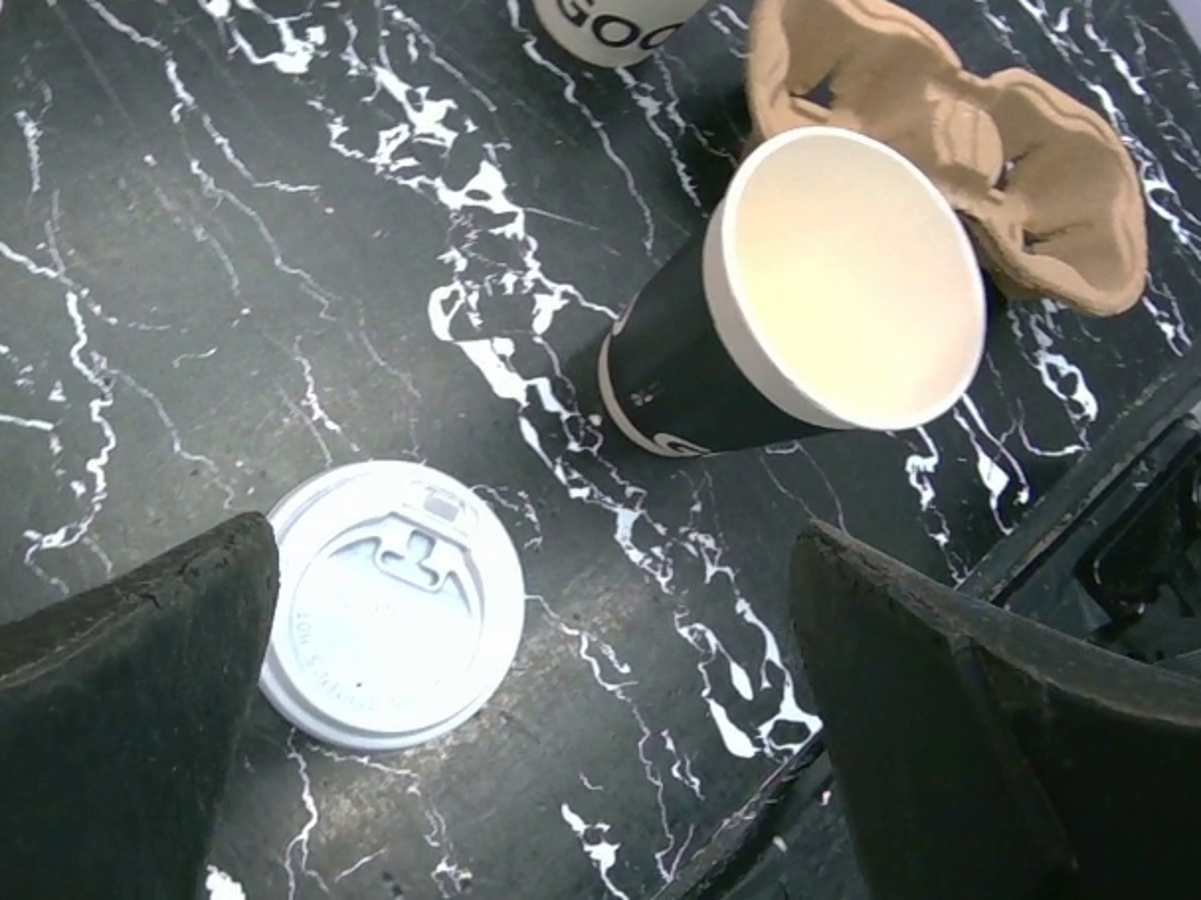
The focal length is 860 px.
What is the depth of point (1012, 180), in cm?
42.2
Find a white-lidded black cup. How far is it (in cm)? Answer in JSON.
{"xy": [742, 360], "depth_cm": 22.6}
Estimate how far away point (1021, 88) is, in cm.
38.2
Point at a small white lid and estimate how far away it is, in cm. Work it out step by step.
Location: (400, 614)
Endpoints: (385, 750), (403, 463)
Size in the image = sqrt((403 - 385)**2 + (750 - 463)**2) = 288 px
Actual size ~ 8.7 cm
Distance = focal length * actual size / size in the image = 860 * 8.7 / 288 = 26.0 cm
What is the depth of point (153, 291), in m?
0.271
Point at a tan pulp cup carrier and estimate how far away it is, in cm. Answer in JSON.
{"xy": [1023, 157], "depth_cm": 40.6}
